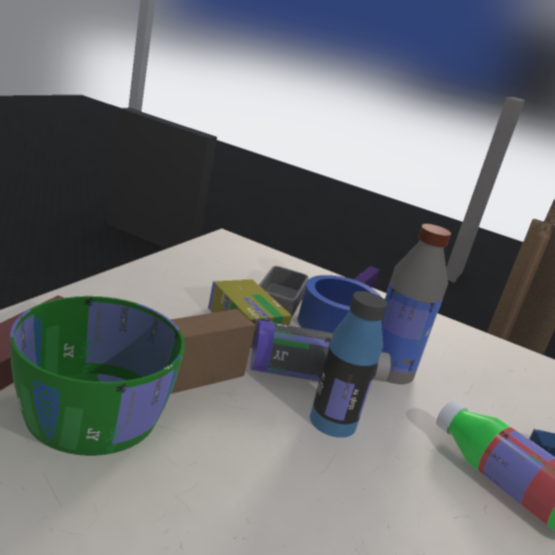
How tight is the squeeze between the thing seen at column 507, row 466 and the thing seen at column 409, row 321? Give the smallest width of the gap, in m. about 0.077 m
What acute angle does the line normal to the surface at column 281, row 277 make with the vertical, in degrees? about 90 degrees
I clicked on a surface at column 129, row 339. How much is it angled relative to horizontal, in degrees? about 81 degrees
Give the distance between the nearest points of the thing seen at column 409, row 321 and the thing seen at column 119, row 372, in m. about 0.236 m
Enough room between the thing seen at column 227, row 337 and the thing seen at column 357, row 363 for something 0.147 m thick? nope
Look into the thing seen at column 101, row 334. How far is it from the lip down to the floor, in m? about 0.072 m
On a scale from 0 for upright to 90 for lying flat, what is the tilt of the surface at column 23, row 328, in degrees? about 3 degrees
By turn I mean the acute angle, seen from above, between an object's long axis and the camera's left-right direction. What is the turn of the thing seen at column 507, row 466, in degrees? about 52 degrees
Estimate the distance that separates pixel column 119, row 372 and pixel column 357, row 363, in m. about 0.217 m
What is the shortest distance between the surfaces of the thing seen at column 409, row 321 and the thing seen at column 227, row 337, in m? about 0.148 m
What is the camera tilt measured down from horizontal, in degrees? about 23 degrees
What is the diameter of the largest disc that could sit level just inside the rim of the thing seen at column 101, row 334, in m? about 0.128 m
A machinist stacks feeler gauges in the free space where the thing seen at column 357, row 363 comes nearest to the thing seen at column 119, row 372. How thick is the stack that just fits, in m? about 0.129 m
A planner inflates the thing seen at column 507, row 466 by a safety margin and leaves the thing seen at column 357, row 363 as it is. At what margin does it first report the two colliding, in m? about 0.072 m
